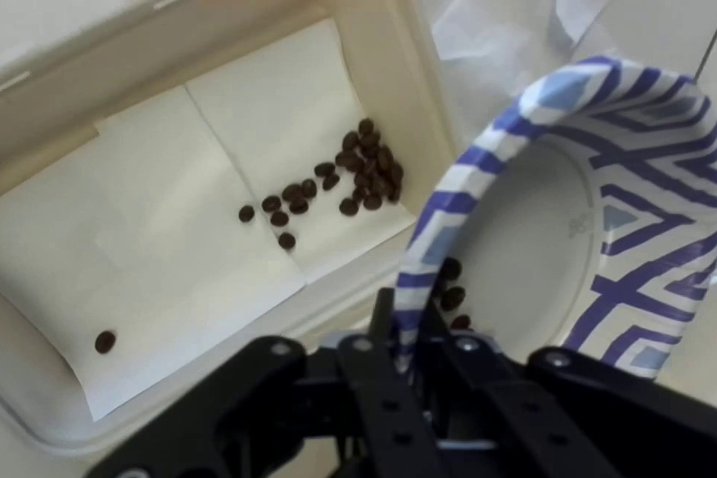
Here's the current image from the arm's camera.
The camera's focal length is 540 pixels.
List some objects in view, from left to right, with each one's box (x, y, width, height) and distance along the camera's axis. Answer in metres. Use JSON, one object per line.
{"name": "brown coffee bean", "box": [95, 331, 21, 23], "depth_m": 0.276}
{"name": "white paper sheet", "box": [187, 20, 227, 262], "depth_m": 0.261}
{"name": "brown coffee bean", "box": [281, 183, 23, 19], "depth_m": 0.274}

